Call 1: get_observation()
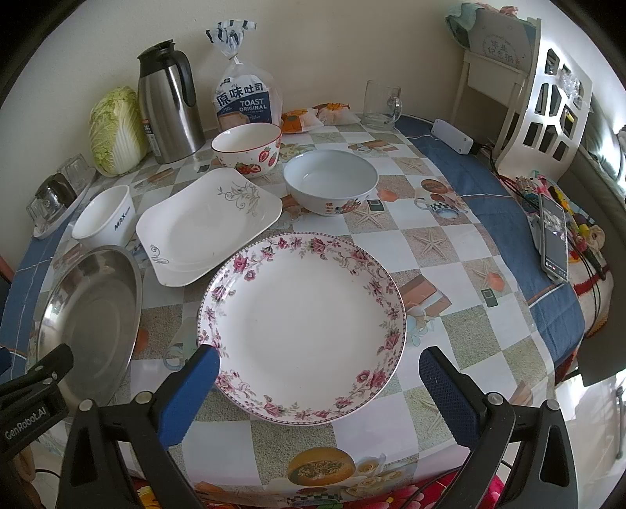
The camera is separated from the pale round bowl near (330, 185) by 30.6 cm.
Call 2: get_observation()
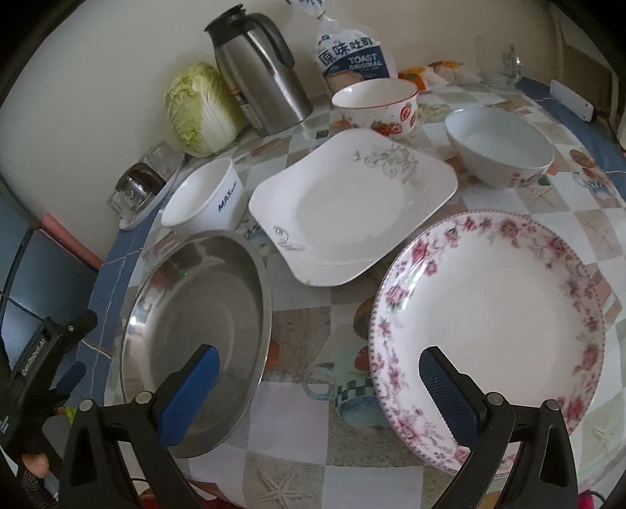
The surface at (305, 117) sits 38.6 cm from the camera.
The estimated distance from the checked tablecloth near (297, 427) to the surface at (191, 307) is 18.1 cm.
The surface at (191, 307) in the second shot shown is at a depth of 25.0 cm.
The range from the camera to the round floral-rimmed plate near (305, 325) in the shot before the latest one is 21.8 cm.
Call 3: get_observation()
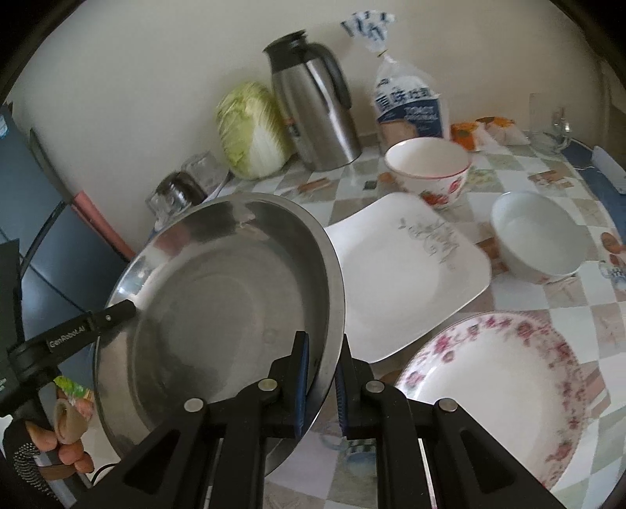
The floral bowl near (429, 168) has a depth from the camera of 29.6 cm.
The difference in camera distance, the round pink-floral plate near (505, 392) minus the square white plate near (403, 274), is -10.2 cm.
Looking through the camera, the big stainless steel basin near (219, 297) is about 18.1 cm away.
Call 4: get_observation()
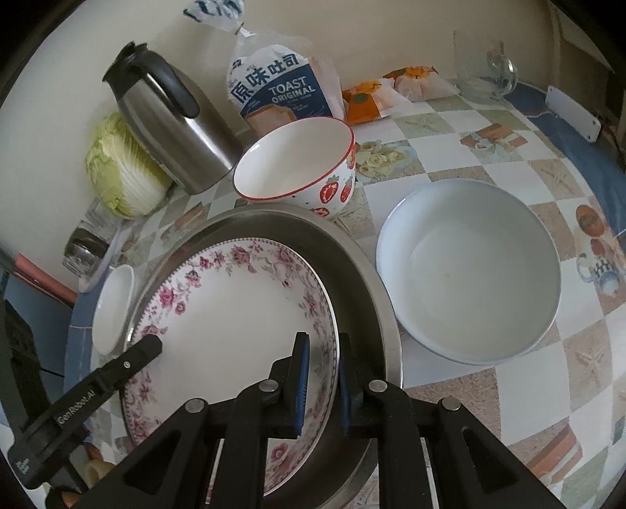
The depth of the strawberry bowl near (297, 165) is 23.5 cm.
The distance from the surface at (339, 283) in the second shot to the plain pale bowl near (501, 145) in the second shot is 23.4 cm.
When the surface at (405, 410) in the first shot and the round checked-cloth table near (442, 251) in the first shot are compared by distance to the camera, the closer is the surface at (405, 410) in the first shot.
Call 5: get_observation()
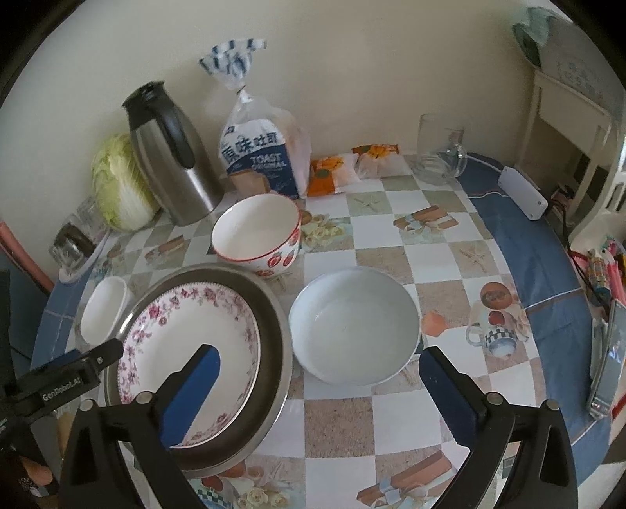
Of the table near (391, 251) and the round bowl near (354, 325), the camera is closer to the round bowl.
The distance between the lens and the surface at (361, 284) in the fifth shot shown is 23.5 cm.
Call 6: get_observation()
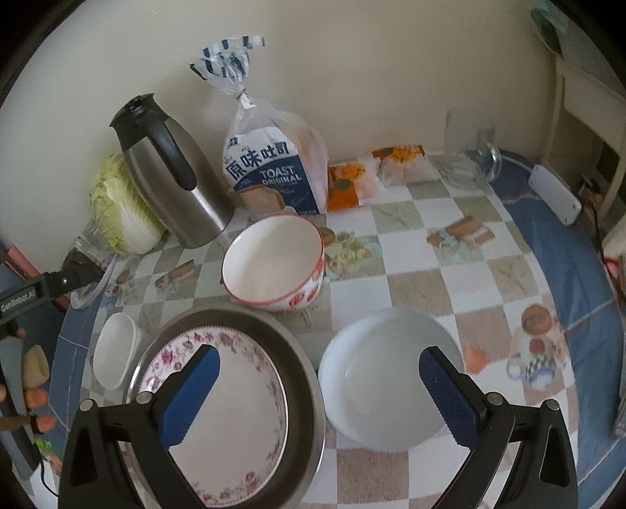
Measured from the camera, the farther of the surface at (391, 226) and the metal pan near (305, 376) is the surface at (391, 226).
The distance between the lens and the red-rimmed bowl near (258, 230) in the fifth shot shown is 33.1 cm.
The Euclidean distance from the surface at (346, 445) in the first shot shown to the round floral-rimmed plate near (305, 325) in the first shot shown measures 11.5 cm.
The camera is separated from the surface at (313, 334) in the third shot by 14.1 cm.
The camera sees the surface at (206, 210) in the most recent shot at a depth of 35.4 cm.
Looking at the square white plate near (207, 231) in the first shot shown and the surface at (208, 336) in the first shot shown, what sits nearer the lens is the surface at (208, 336) in the first shot shown.
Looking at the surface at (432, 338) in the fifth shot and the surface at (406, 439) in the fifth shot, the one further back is the surface at (432, 338) in the fifth shot.
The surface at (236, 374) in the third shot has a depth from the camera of 14.6 cm.
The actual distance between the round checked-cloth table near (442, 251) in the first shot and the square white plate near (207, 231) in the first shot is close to 30.0 cm.
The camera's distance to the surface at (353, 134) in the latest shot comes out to 38.5 cm.
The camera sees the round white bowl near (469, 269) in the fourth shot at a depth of 14.0 cm.
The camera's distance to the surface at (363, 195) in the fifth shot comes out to 37.5 cm.
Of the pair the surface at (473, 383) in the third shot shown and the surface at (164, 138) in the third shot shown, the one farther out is the surface at (164, 138) in the third shot shown.
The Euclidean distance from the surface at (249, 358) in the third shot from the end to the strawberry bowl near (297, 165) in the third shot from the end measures 19.4 cm.
